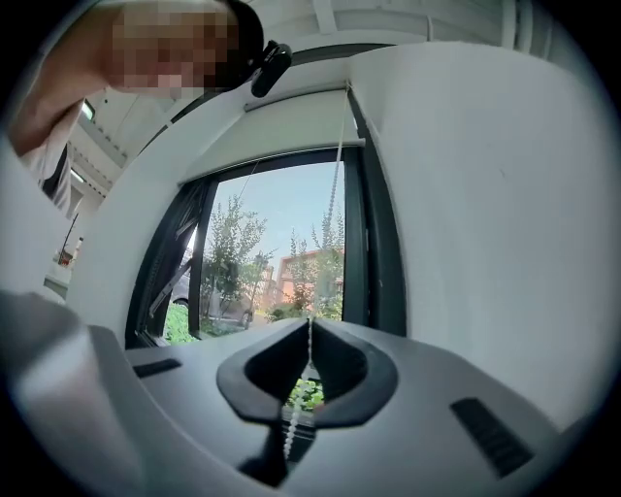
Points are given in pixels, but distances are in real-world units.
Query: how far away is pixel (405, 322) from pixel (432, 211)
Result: Pixel (405, 322) lies at a distance from pixel (432, 211) of about 13.7 cm.
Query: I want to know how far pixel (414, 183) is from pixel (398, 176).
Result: Between pixel (414, 183) and pixel (398, 176), the distance is 6.6 cm.
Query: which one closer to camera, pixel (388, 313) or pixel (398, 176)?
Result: Of pixel (388, 313) and pixel (398, 176), the one in front from the camera's view is pixel (388, 313).
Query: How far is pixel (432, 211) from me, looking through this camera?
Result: The camera sees pixel (432, 211) at a depth of 11.4 cm.
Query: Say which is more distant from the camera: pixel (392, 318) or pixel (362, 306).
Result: Between pixel (392, 318) and pixel (362, 306), the object deeper in the scene is pixel (362, 306).
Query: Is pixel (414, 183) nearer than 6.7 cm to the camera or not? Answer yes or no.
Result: No
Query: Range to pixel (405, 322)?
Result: Along the camera's viewing axis, pixel (405, 322) is 15.3 cm out.
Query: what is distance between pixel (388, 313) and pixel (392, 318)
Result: The actual distance between pixel (388, 313) and pixel (392, 318) is close to 0.9 cm.
